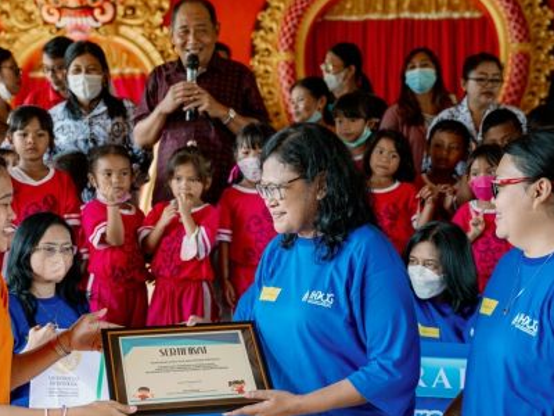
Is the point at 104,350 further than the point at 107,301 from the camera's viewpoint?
No

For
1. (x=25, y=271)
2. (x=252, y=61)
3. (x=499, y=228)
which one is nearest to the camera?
(x=499, y=228)

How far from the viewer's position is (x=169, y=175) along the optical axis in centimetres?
409

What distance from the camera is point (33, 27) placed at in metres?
9.98

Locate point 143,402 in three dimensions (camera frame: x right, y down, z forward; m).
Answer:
(-0.27, 0.40, 1.91)

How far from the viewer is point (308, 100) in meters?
5.40

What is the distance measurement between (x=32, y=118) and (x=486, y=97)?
237cm

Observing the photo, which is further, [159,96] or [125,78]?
[125,78]

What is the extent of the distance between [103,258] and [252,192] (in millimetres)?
717

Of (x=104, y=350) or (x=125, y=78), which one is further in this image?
(x=125, y=78)

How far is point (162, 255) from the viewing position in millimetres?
4009

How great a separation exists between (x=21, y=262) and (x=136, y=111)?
141cm

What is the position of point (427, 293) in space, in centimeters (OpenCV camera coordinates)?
(52, 29, 328)

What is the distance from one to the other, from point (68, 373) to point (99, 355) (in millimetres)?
108

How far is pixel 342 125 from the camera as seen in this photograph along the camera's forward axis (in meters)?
4.72

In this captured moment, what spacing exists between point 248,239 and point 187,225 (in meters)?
0.35

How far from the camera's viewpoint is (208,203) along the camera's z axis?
4.25m

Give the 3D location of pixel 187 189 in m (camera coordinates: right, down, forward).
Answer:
(-0.37, -0.08, 3.89)

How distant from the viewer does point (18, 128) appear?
404 cm

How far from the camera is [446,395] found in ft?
9.32

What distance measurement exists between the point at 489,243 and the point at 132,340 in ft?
7.37

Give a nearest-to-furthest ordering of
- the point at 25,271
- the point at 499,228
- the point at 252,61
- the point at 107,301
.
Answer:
the point at 499,228 < the point at 25,271 < the point at 107,301 < the point at 252,61

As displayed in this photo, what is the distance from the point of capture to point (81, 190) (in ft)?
14.6
